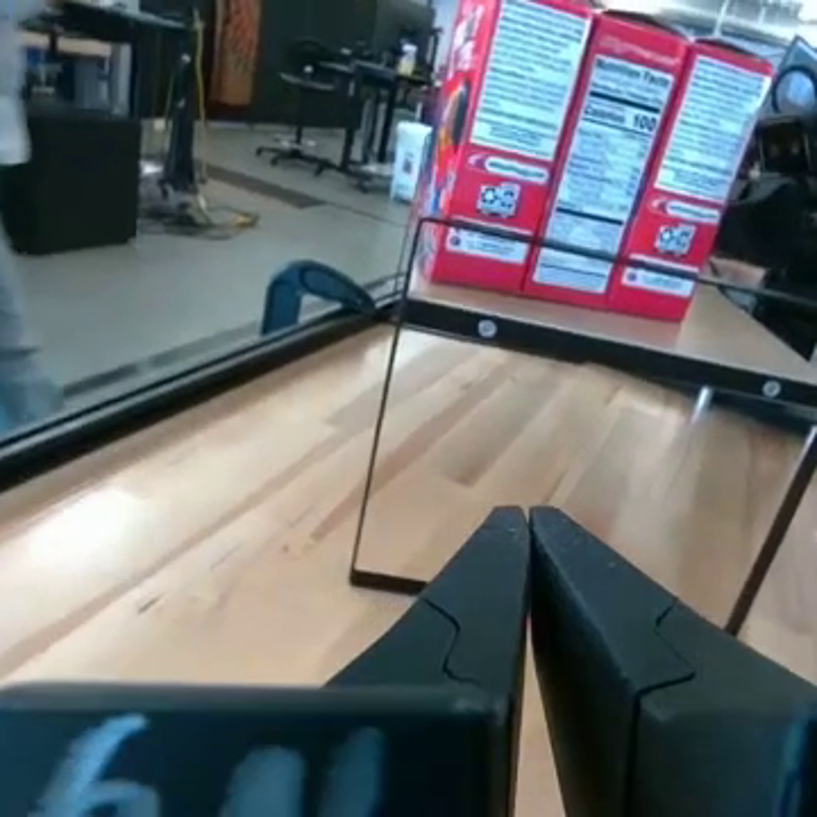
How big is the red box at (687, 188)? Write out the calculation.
Actual size ≈ 11.8 cm
Opposite edges: (644, 315), (735, 51)
Size in the image = √((735 − 644)² + (315 − 51)²) = 279 px
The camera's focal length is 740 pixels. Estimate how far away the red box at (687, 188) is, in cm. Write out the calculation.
Distance from the camera = focal length × actual size ÷ size in the image = 740 × 11.8 ÷ 279 = 31.3 cm
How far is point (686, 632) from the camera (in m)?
0.068
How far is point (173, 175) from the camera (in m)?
4.276
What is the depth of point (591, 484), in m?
0.511
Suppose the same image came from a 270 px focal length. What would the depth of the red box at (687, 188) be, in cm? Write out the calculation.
Distance from the camera = focal length × actual size ÷ size in the image = 270 × 11.8 ÷ 279 = 11.4 cm
